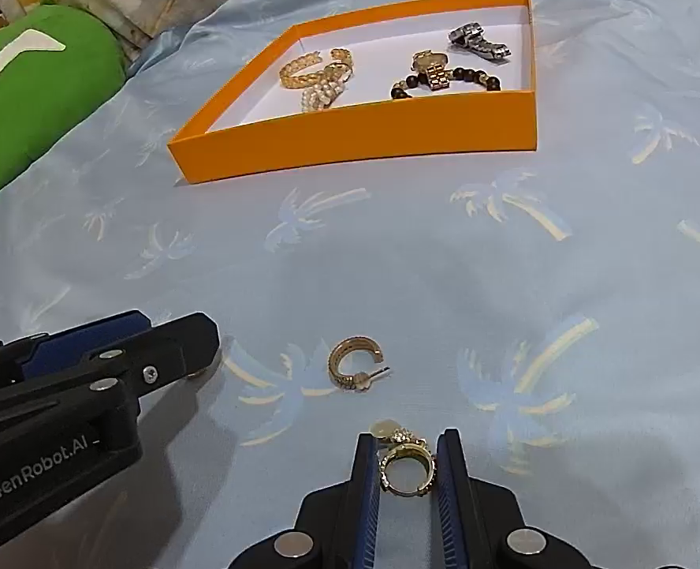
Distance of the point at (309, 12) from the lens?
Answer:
0.465 m
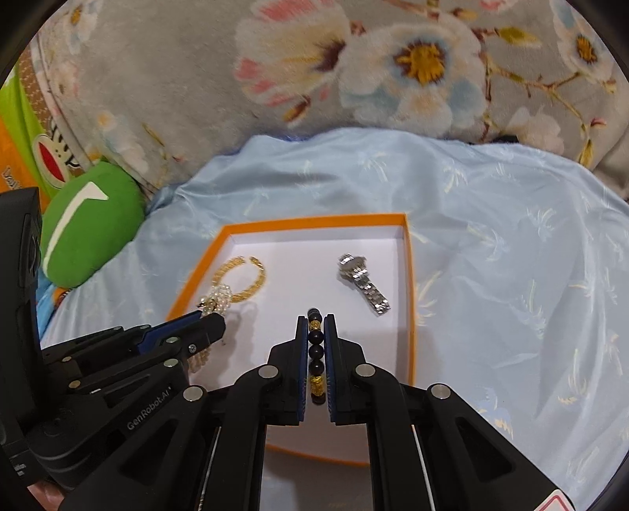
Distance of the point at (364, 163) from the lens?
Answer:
0.275 m
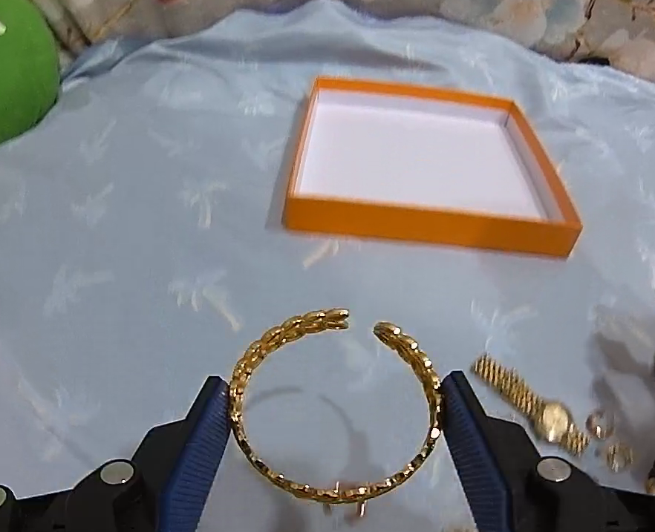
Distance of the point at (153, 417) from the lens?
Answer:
0.202 m
